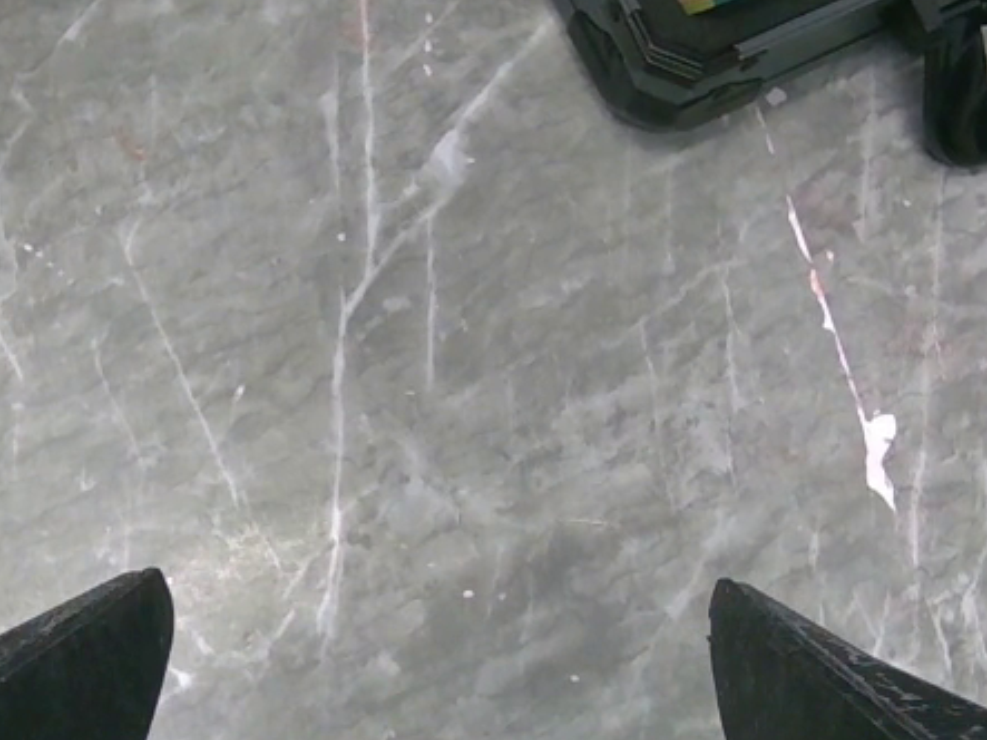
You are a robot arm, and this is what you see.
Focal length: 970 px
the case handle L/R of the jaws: Right
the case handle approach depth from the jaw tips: 22.8 centimetres
